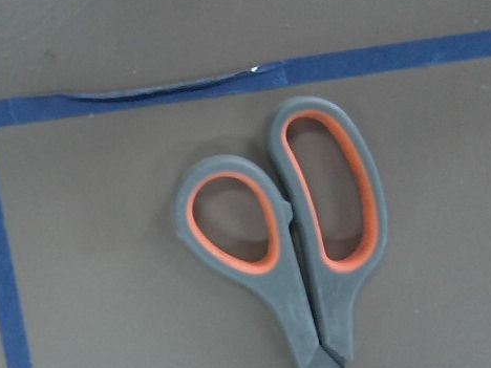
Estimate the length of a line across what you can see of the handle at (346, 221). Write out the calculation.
Real span ≈ 3.7 cm
Opposite edges: (299, 234), (385, 211)
Span in pixels = sqrt((385 - 299)^2 + (234 - 211)^2) = 89 px
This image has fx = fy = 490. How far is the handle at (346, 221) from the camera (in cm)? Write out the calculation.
Depth = focal length * real span / span in pixels = 490 * 3.7 / 89 = 20.4 cm
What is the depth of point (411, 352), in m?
0.205
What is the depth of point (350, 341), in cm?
19.5
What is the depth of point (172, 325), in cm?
19.7
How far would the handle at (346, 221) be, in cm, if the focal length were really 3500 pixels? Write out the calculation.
Depth = focal length * real span / span in pixels = 3500 * 3.7 / 89 = 145.5 cm
